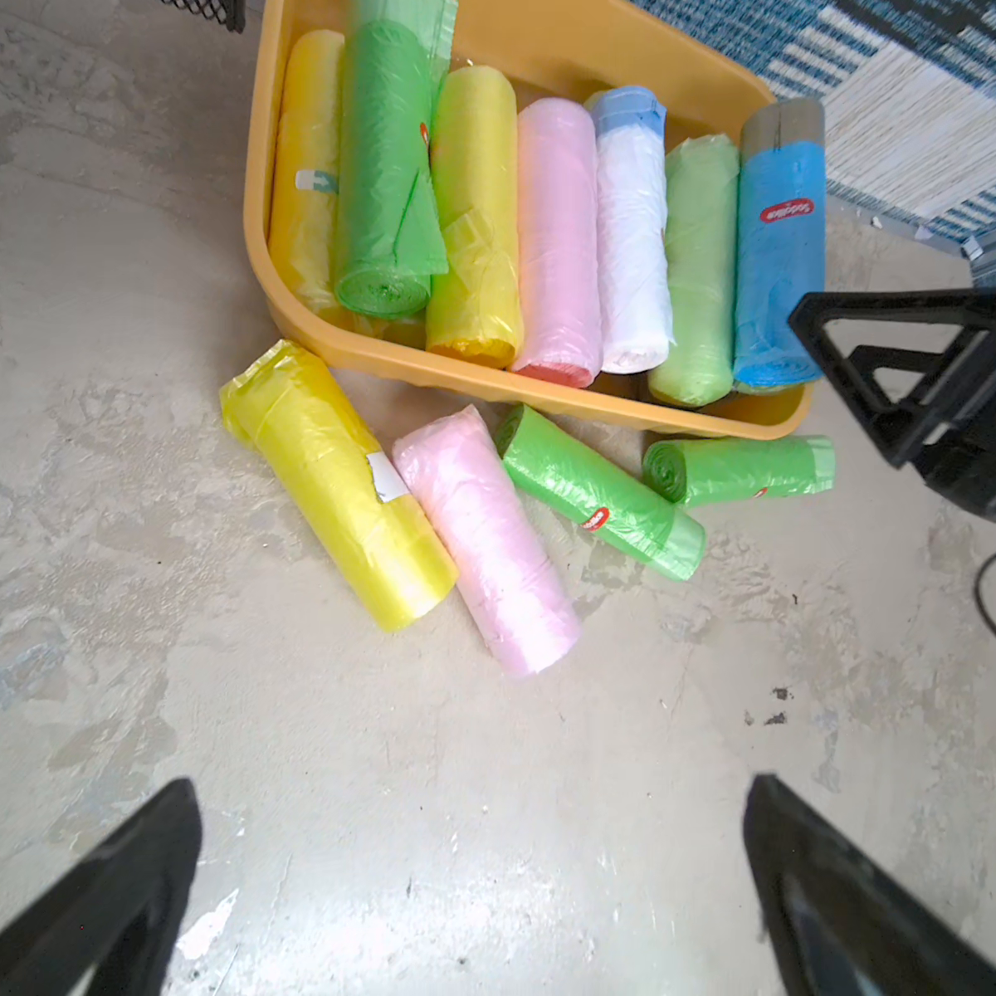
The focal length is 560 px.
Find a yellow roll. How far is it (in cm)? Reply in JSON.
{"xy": [283, 402], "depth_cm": 25.3}
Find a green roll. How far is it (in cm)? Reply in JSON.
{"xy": [560, 471], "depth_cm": 31.0}
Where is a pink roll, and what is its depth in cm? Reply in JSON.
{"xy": [444, 458], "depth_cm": 28.0}
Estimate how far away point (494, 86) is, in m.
0.266
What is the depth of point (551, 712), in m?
0.331
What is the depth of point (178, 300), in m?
0.282
